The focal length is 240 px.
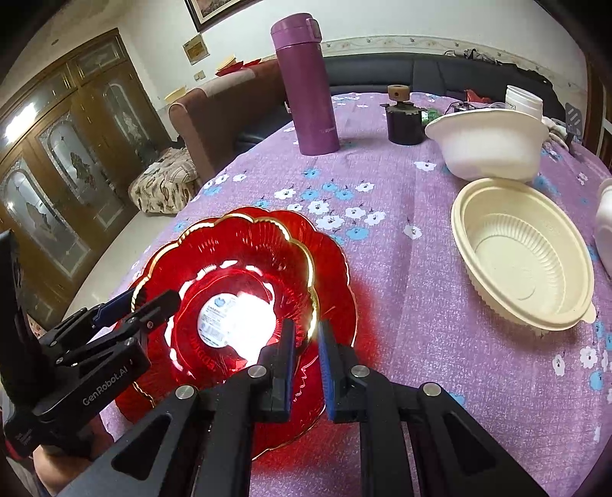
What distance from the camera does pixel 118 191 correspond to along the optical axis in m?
2.23

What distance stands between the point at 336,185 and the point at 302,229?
13.5 centimetres

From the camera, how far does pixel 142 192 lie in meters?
1.87

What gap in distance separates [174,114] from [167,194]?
0.85 metres

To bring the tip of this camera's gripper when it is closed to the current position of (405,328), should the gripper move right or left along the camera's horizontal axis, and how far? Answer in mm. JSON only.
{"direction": "right", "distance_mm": 72}

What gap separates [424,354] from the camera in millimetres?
135

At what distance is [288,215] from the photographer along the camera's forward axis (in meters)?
0.18

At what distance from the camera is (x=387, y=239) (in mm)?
201

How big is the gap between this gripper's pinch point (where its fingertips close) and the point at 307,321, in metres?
0.007

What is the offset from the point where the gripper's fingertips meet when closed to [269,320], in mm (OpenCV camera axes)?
(-25, 4, 36)

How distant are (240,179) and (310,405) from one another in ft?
1.04

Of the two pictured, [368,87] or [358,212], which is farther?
[368,87]

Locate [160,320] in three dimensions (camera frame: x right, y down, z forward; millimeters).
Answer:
(-97, 39, 138)

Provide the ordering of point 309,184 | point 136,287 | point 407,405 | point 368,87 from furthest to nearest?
point 368,87
point 309,184
point 136,287
point 407,405

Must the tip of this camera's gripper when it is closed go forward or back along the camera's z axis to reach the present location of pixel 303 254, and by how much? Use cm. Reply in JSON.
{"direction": "forward", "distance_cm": 2.0}

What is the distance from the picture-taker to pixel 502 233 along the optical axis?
6.51 inches

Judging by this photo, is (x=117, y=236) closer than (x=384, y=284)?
No

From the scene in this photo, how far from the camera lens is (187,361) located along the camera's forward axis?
16.0 cm

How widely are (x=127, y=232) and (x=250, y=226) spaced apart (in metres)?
2.93

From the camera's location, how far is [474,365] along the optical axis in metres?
0.12

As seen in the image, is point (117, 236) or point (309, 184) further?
point (117, 236)

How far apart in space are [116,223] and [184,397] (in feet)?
10.71

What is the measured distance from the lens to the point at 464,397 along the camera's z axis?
106 millimetres

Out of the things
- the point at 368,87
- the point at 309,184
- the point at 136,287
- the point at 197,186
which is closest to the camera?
the point at 136,287

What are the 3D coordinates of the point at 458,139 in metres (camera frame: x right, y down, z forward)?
(0.143, -0.114, 0.158)

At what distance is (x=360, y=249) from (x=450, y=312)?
94 mm

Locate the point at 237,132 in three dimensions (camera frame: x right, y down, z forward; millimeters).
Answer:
(-400, -814, 1255)
